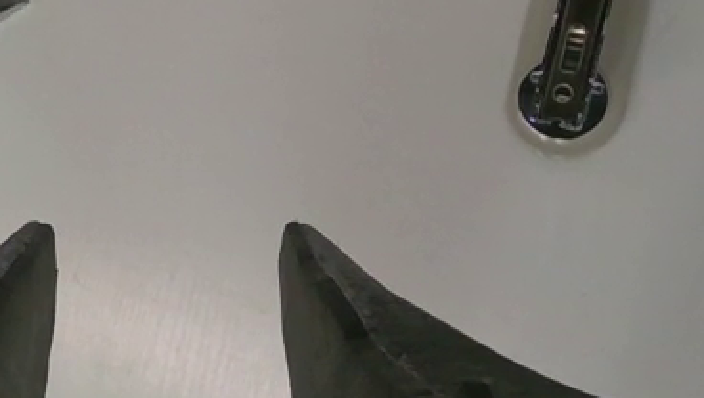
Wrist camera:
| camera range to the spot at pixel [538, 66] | 11.7 inches. |
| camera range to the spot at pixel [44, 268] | 4.9 inches. |
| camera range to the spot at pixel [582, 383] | 12.7 inches. |
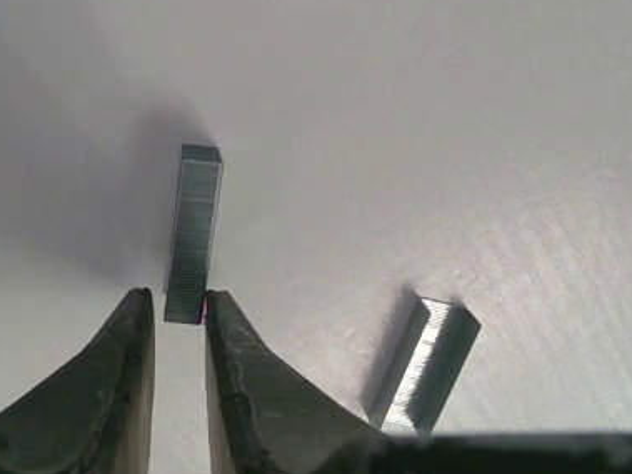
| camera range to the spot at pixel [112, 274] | 6.0 inches. |
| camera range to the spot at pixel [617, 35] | 6.1 inches. |
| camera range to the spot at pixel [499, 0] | 5.8 inches. |
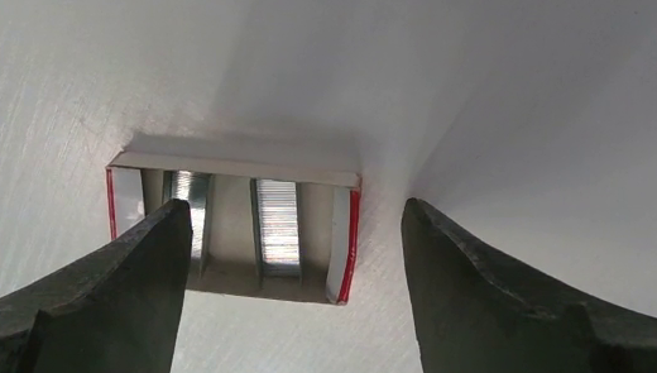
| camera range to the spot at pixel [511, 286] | 3.5 inches. |
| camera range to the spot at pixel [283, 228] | 6.0 inches. |
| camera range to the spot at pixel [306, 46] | 5.3 inches. |
